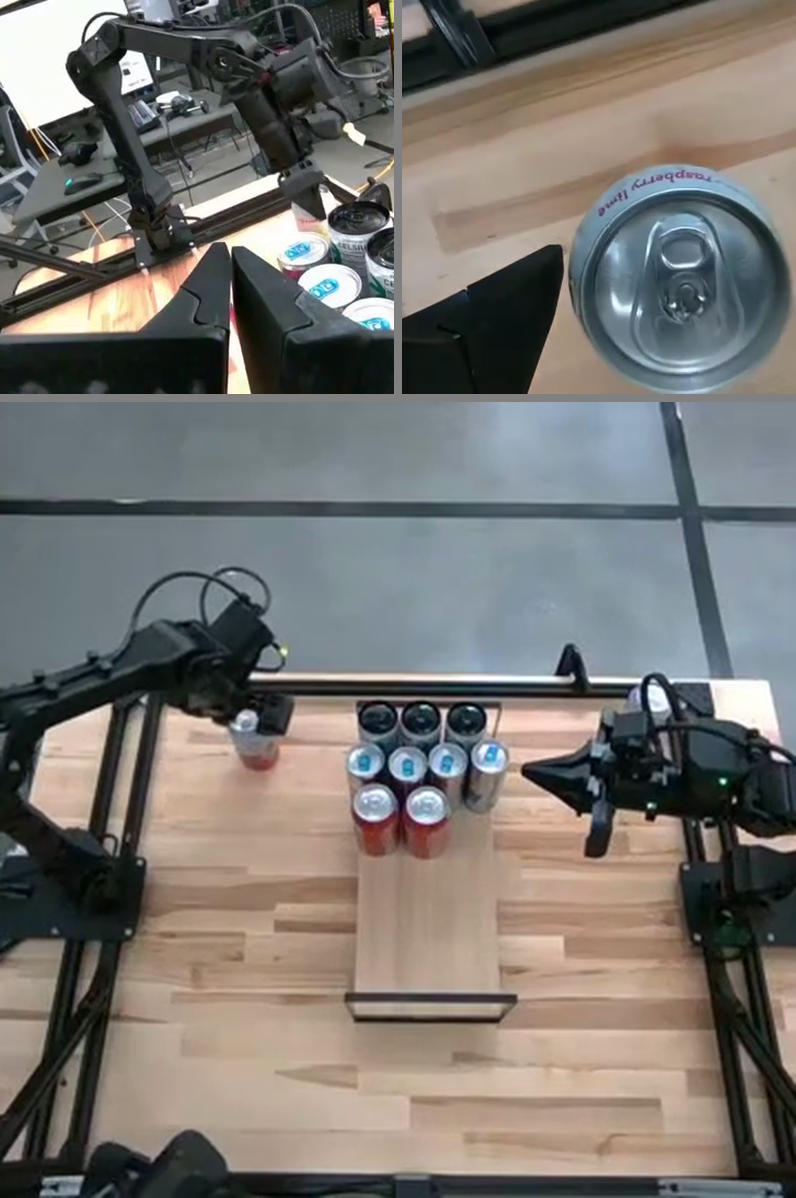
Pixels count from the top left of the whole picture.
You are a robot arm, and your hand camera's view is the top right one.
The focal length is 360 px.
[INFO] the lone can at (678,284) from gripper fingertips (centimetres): 0.9
